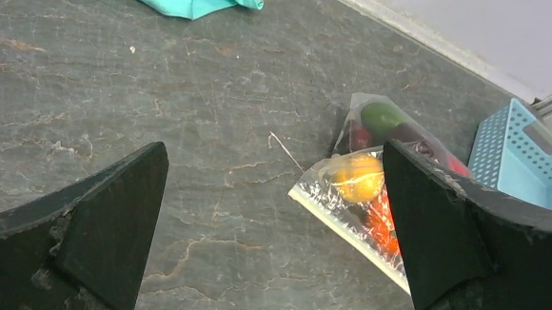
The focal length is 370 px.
If the hand keeps moving straight where it points, how far until the fingertips are level with the yellow fruit @ [359, 182] in centimetres? Return JSON.
Answer: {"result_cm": 11.5}
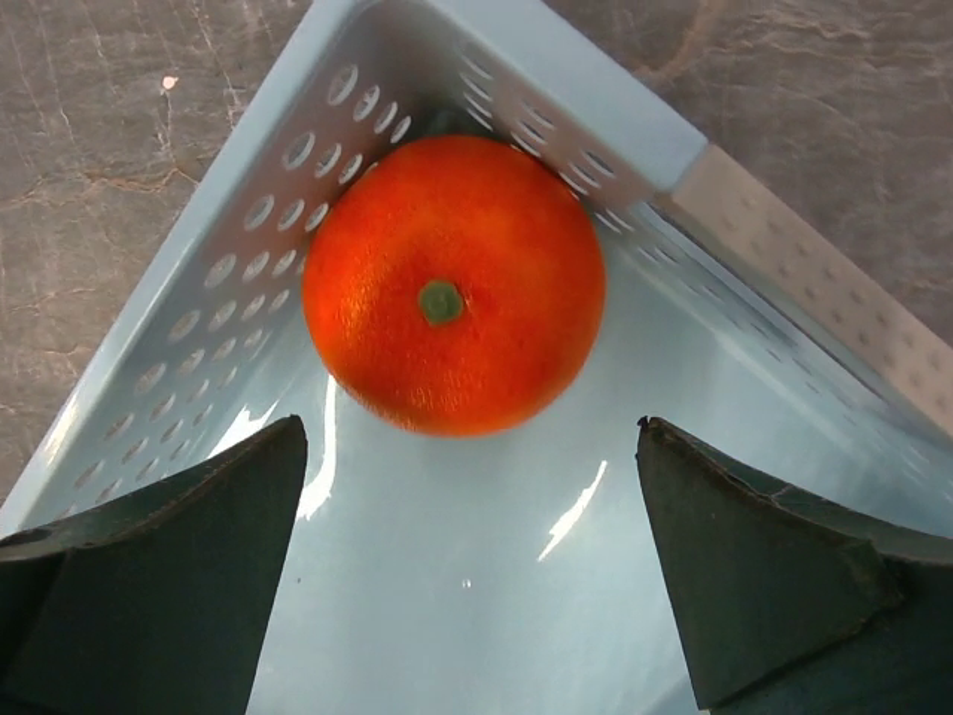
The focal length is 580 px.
If the hand keeps moving straight where it points, how far until the fingertips are level with the orange fruit @ [454, 279] in centimetres? Return JSON.
Answer: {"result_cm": 1.2}
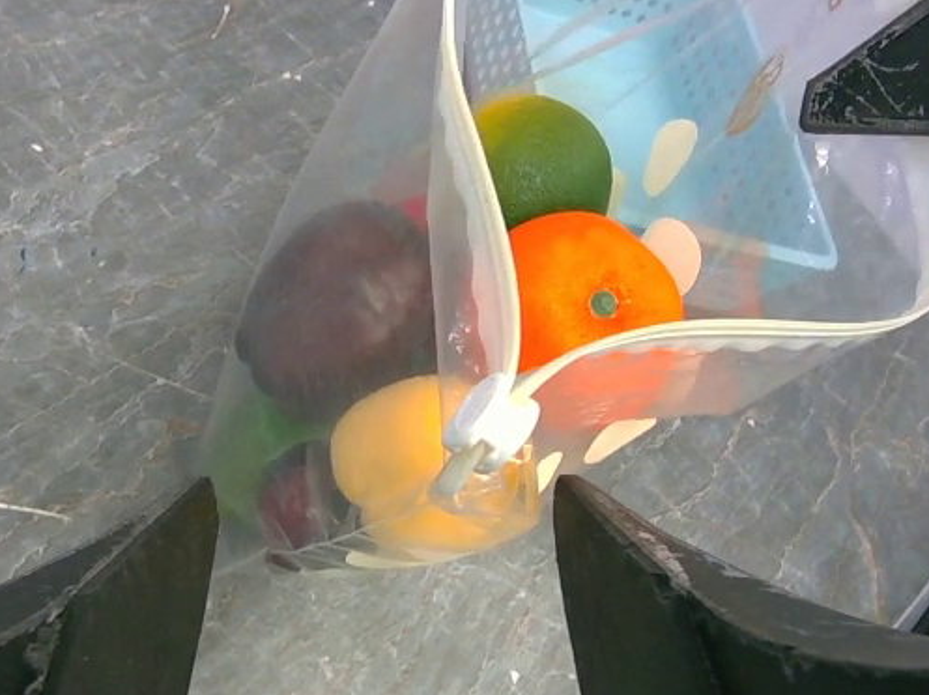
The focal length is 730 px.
If the hand keeps moving straight where it points, how far until the fingertips are level with the yellow-green fruit @ [544, 148] in centimetres? Return JSON.
Answer: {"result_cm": 15.4}
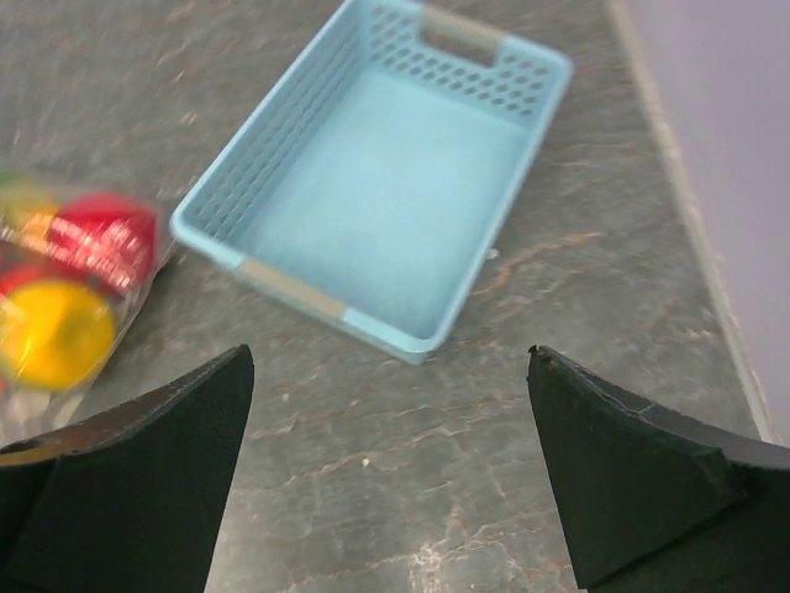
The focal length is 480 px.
If the hand keeps moving straight where it points, how far until the fingertips are level with the light-blue basket @ [363, 190] in centimetres? Return JSON.
Answer: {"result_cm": 27.7}
